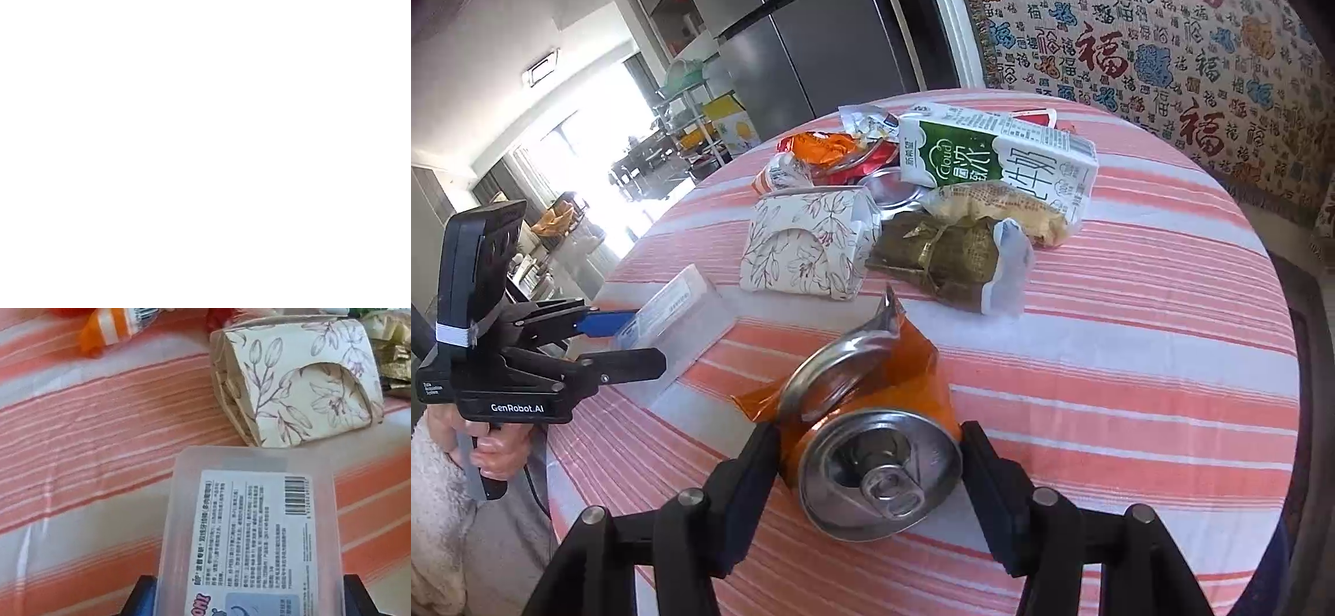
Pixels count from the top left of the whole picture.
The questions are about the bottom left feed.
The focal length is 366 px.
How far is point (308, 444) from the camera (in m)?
0.166
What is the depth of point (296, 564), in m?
0.106
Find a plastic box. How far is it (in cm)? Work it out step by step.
Pixel: (247, 571)
Endpoints: (158, 571), (343, 580)
Size in the image = √((343 − 158)² + (580 − 571)²) = 185 px
Real size ≈ 5.7 cm
Distance = focal length × real size ÷ size in the image = 366 × 5.7 ÷ 185 = 11.3 cm
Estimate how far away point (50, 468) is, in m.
0.145
